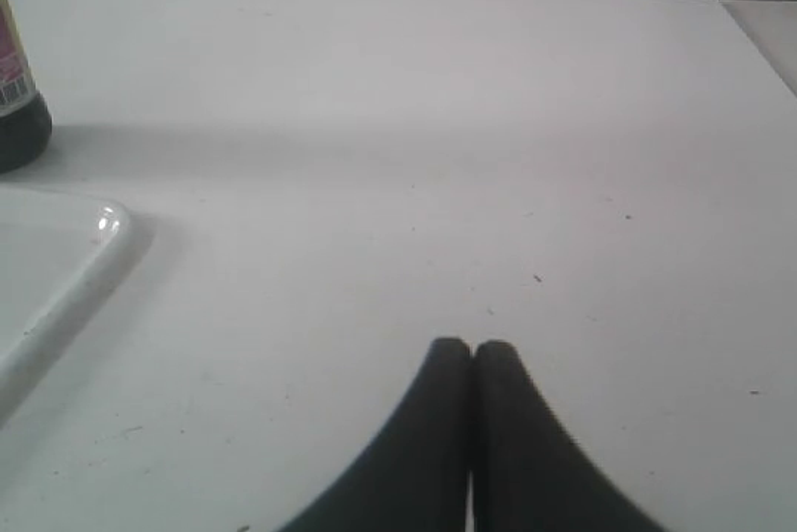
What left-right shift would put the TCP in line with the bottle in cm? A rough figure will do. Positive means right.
-25
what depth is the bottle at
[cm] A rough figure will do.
42
